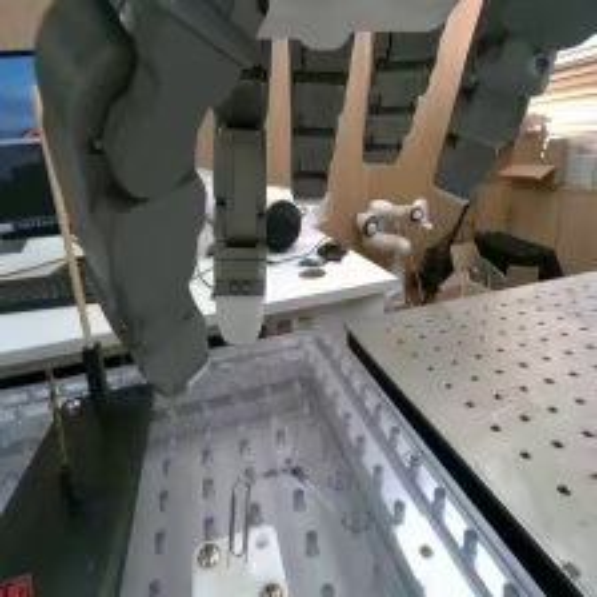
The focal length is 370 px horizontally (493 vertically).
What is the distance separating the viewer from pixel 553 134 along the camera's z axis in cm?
263.4

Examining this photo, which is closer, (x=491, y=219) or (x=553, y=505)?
(x=553, y=505)

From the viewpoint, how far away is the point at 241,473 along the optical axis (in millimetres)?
227

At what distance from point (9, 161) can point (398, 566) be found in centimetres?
106.8

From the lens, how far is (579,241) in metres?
2.384

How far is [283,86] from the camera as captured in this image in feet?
7.692

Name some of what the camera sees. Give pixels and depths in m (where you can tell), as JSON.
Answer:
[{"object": "black bar", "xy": [73, 467]}, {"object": "small white plate", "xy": [262, 563], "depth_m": 0.166}, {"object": "thin wire paper clip", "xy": [233, 518]}]

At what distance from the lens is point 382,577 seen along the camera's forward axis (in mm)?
167

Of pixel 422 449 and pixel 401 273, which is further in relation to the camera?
pixel 401 273

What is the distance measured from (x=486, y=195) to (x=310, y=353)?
316.7cm

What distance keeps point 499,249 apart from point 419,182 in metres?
0.866

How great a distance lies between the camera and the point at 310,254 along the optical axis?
3.026 ft

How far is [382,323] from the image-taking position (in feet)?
1.304

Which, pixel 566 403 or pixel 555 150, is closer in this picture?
pixel 566 403

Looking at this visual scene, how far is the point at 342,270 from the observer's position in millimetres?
803

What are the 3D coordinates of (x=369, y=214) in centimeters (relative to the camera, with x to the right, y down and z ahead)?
(47.6, -44.6, 261.4)

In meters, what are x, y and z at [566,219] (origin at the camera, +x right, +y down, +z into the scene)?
(1.784, -0.395, 2.447)

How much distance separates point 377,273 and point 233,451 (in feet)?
1.892
